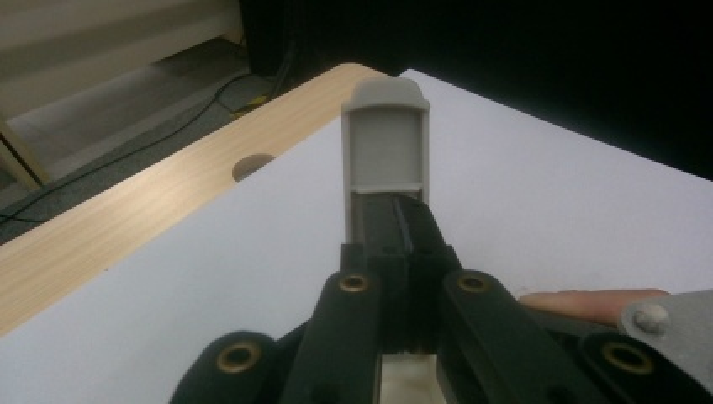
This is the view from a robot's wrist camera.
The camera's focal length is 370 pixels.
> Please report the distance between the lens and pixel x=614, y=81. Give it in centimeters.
54.0
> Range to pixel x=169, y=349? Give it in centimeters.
22.1
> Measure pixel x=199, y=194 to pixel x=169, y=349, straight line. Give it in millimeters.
156
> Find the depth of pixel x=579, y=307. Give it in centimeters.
11.0
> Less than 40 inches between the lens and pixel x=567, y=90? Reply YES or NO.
YES.
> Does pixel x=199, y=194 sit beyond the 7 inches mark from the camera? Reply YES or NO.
YES.
